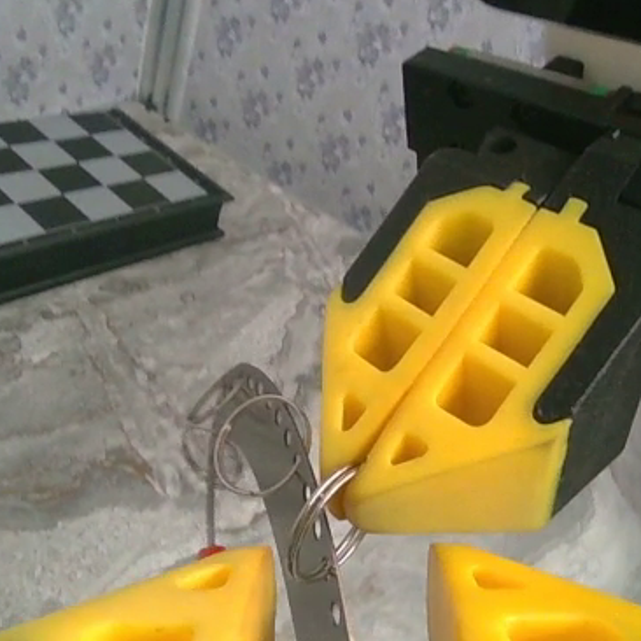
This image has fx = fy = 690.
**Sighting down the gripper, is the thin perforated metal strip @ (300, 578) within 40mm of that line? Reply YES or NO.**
YES.

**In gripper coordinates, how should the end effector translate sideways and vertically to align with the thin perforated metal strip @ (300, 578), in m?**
Left by 0.009m, down by 0.022m.

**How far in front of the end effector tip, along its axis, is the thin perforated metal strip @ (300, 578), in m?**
0.022m.

